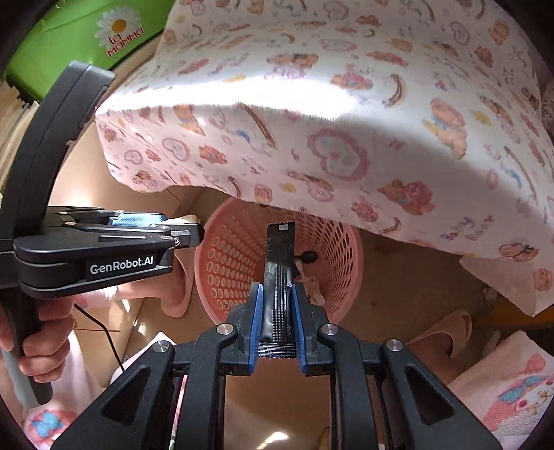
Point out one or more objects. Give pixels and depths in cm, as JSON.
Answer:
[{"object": "long black foil sachet", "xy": [279, 270], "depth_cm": 13.7}]

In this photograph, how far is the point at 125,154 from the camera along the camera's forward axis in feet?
0.869

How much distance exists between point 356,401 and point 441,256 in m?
0.541

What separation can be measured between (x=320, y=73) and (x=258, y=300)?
0.136 metres

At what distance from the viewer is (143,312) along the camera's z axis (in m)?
0.529

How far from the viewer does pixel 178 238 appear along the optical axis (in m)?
0.137

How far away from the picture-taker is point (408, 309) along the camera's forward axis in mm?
403

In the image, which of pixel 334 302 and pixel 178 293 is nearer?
pixel 334 302

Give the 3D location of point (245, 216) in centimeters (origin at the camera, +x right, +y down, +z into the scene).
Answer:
(-5.5, -3.0, 37.0)

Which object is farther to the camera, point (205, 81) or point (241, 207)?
point (241, 207)

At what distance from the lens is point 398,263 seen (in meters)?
0.442

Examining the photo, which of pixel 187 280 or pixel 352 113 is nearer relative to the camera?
pixel 352 113

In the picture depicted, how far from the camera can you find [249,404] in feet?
1.286

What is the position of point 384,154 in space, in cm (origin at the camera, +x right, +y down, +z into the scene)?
(5.1, -3.7, 8.6)

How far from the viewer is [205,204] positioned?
1.951 feet

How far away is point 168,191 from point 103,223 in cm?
40.3

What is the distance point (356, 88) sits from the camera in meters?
0.090

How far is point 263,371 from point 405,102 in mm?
534
